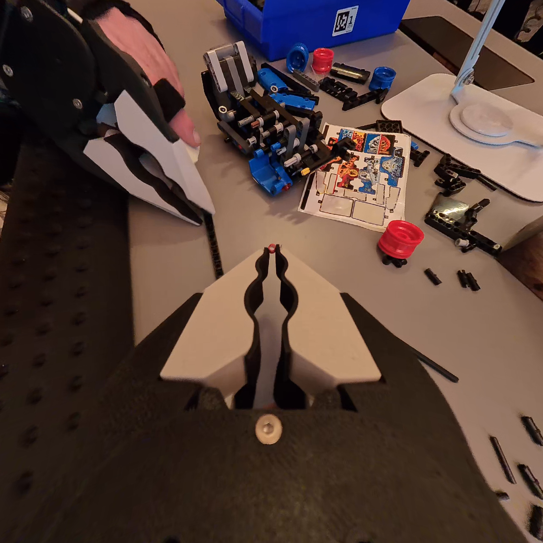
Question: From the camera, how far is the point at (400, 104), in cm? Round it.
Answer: roughly 32 cm

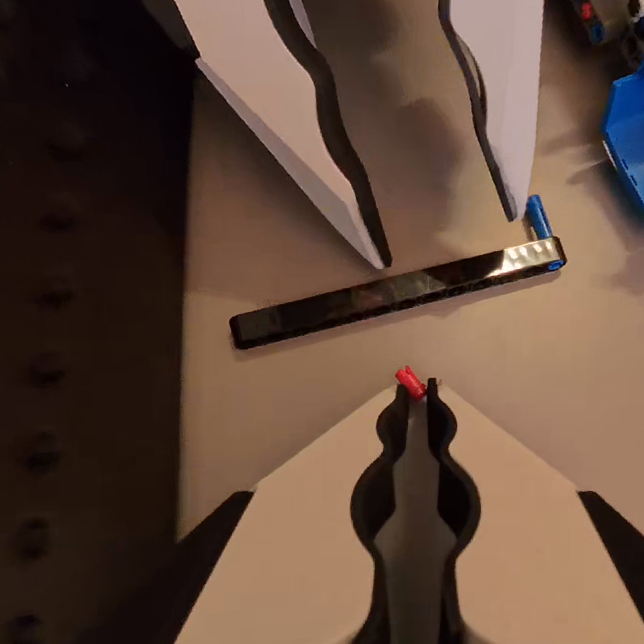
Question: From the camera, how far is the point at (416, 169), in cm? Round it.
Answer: roughly 19 cm

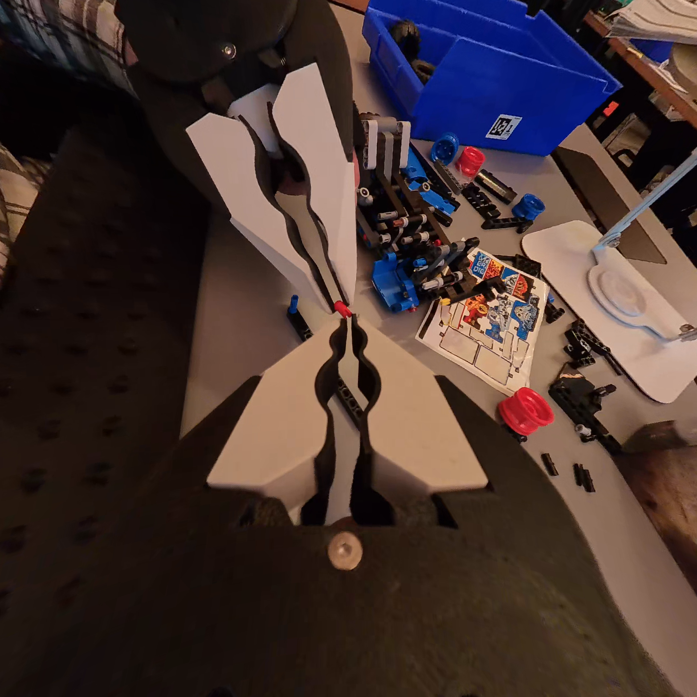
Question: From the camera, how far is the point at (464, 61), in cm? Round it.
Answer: roughly 31 cm

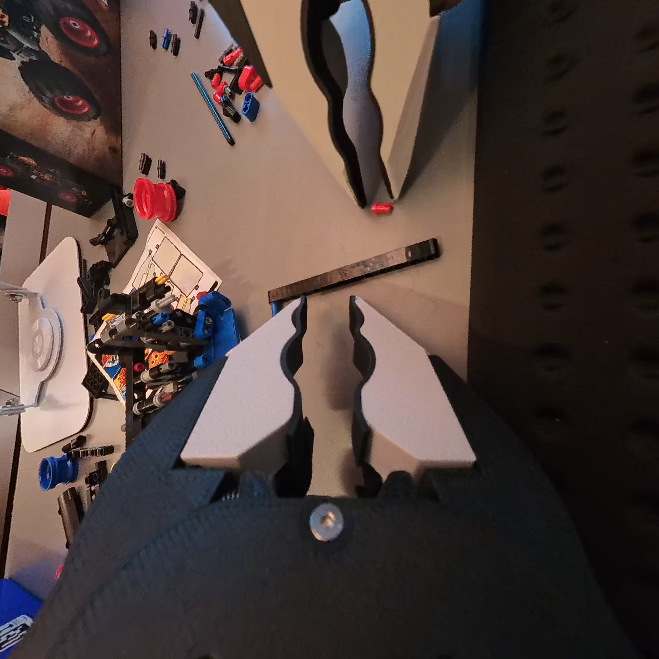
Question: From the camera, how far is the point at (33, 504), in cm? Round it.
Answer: roughly 32 cm

